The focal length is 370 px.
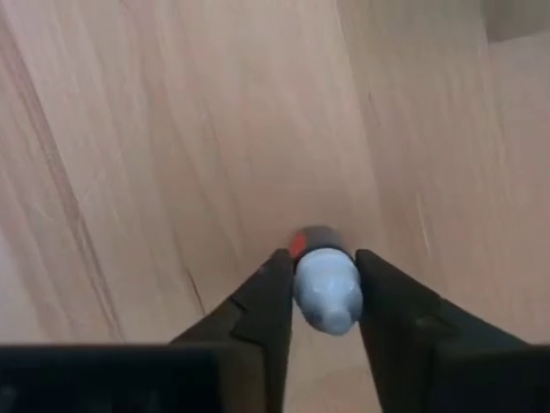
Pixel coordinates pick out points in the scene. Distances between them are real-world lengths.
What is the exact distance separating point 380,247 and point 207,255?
58 millimetres

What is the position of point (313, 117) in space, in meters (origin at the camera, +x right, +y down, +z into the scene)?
(0.012, -0.028, 0.119)

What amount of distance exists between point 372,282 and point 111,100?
0.092 m

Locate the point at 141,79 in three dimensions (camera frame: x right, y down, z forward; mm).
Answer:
(-40, -38, 114)

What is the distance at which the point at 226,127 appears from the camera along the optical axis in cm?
11.8

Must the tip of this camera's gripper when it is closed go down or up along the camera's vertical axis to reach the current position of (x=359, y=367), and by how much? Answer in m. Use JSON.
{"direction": "down", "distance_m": 0.039}

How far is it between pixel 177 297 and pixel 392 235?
0.247 feet

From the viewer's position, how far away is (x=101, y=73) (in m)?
0.114

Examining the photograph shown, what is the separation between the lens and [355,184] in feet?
0.402

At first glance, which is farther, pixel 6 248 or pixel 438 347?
pixel 6 248

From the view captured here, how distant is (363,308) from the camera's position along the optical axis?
9.2 cm

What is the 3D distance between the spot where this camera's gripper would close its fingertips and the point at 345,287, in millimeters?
20

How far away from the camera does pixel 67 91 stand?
11.4 cm

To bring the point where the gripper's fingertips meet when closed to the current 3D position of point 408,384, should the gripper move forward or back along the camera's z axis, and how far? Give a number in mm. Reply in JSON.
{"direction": "back", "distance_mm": 41}

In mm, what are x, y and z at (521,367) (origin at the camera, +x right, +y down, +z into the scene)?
(26, 17, 38)

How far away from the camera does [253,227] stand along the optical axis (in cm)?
12.3

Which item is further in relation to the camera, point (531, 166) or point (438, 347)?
point (531, 166)

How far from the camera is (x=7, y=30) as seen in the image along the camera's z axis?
4.36 inches

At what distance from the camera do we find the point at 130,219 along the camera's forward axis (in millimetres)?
120

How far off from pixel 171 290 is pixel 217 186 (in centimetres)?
3.8

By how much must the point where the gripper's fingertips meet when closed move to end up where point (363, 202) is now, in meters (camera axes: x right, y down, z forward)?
(0.013, -0.020, 0.015)

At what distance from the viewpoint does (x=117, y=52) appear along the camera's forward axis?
0.113 meters

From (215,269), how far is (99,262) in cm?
3.7
